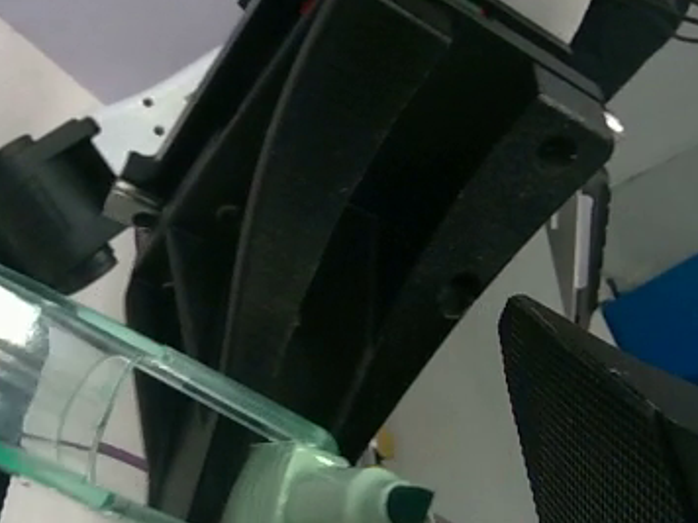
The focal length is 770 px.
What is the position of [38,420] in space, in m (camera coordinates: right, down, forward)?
(-0.037, 0.019, 0.089)

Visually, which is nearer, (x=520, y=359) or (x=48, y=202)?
(x=520, y=359)

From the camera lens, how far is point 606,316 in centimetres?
264.9

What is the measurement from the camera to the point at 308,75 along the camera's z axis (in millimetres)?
131

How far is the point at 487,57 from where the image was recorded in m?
0.142

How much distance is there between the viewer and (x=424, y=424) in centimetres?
266.9

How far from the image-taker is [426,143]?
0.153 metres

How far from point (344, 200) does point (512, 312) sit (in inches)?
1.49

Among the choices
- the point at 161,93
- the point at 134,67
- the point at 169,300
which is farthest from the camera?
the point at 134,67

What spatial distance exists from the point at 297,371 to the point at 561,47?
0.279 ft

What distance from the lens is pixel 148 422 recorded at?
0.164m

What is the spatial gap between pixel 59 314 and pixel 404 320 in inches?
2.96

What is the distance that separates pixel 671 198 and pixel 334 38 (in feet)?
10.366

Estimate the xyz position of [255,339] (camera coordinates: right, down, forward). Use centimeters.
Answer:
(-1.7, 1.4, 14.2)

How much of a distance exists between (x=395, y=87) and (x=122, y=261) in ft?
1.924

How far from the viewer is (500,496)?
2369 mm

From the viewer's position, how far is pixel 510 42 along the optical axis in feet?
0.460

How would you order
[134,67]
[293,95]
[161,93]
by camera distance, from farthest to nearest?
[134,67], [161,93], [293,95]

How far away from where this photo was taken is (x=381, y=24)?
12.8cm

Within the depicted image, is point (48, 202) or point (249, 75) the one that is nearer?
point (249, 75)

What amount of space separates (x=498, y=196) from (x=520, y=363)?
32 mm

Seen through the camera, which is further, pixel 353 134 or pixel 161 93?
pixel 161 93

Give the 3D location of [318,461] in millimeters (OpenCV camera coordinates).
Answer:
(-5, 32, 123)
